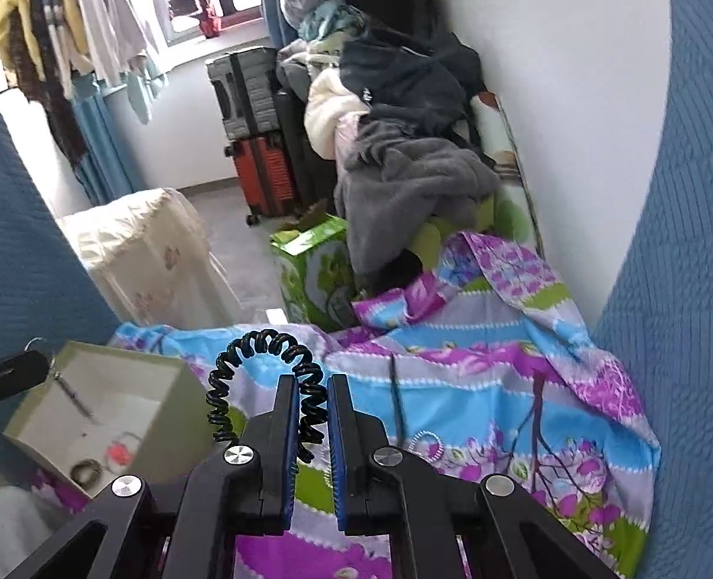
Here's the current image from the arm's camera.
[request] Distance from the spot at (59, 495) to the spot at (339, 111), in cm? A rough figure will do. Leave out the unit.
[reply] 111
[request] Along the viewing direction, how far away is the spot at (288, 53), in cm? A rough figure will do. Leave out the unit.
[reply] 144
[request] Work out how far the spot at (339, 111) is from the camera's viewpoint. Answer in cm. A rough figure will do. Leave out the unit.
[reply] 98
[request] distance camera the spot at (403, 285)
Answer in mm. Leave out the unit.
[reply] 786
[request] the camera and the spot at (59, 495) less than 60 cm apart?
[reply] Yes.
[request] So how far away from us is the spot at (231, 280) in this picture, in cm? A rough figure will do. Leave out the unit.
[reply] 140
